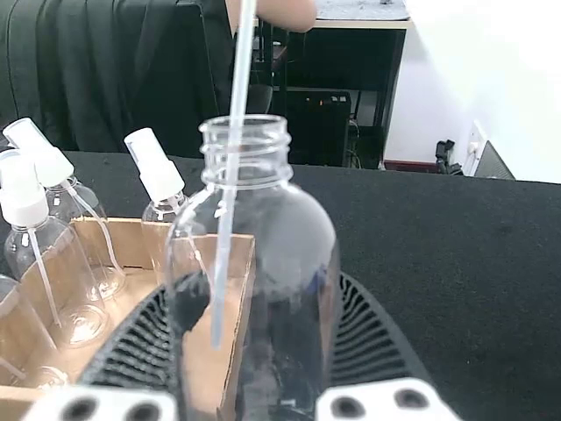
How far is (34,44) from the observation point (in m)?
0.563

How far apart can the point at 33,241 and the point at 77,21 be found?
448 mm

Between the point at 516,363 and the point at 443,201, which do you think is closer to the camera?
the point at 516,363

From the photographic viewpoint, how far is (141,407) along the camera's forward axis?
2.90 inches

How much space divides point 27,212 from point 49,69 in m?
0.447

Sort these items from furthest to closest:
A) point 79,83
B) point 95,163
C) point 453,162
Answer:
point 453,162
point 79,83
point 95,163

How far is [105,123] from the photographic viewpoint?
0.649 metres

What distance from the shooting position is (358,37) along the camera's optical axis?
1527 mm

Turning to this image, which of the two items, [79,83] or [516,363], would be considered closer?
[516,363]

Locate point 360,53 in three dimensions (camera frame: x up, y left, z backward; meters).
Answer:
(0.594, -0.333, -1.558)

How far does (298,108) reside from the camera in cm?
157.0

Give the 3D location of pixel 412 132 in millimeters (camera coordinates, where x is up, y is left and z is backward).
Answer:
(286, -534, -1555)

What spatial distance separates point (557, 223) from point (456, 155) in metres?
1.039

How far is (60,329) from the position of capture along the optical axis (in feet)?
0.956

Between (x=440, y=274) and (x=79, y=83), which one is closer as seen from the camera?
(x=440, y=274)

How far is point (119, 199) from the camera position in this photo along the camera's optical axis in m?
0.415

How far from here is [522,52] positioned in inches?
36.57

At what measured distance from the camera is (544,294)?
30.1 centimetres

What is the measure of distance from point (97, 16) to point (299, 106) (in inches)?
41.88

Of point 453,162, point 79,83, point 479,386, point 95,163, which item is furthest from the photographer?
point 453,162

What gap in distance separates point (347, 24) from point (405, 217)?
1.198 meters

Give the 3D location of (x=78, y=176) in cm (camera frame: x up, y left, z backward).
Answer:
(3.3, 22.4, -45.5)

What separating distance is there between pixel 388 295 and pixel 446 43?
128.2cm
